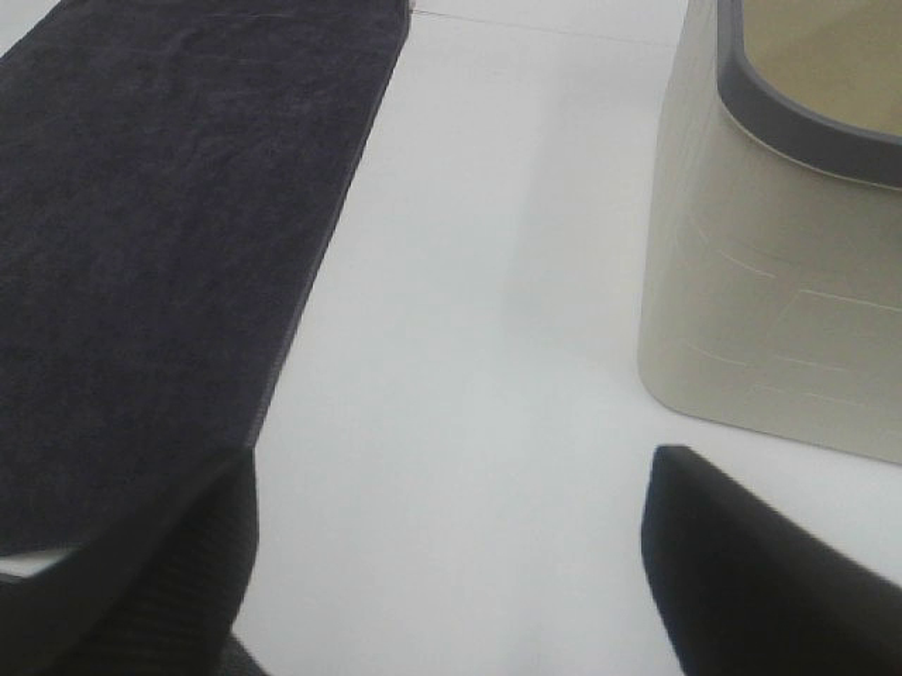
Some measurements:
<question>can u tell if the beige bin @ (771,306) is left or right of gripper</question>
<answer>right</answer>
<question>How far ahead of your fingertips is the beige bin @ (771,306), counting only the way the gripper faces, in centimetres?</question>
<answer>20.7 cm</answer>
